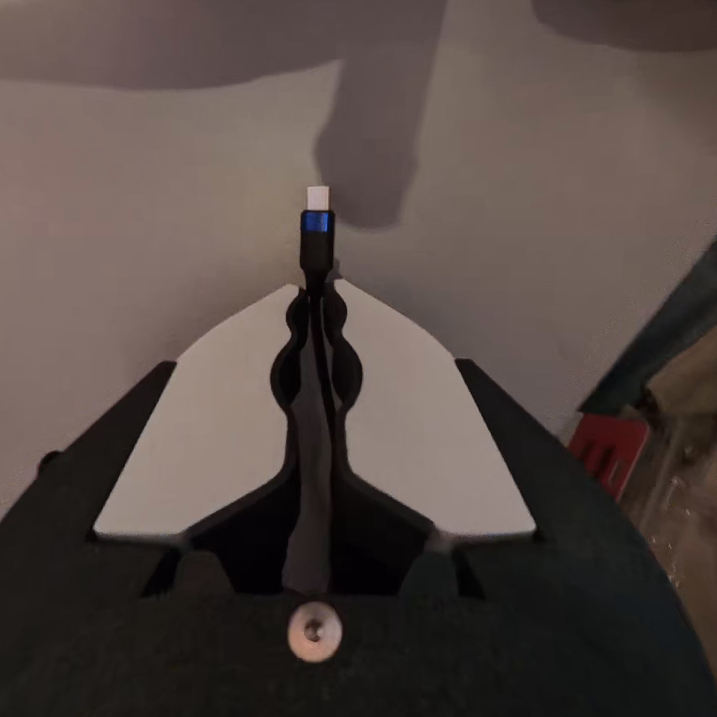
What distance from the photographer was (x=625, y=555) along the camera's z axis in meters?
0.066

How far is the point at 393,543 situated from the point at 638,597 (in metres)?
0.031

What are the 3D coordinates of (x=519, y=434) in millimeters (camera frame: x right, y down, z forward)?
(27, 13, 82)

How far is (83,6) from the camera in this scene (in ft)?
0.510

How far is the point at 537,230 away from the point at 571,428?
11.5cm

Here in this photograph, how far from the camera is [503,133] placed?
16.8cm

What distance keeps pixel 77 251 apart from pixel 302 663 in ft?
0.511

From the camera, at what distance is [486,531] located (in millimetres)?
67

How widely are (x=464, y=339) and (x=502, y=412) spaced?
0.078 m

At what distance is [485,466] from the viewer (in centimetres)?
7.6

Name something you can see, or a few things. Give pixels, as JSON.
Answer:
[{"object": "thin black cable", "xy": [323, 366]}]

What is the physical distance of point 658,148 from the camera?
17.3cm

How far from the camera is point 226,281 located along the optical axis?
6.08 inches

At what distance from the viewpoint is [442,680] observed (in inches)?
1.94

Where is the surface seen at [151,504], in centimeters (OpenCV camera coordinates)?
(-3.1, 2.1, 6.6)
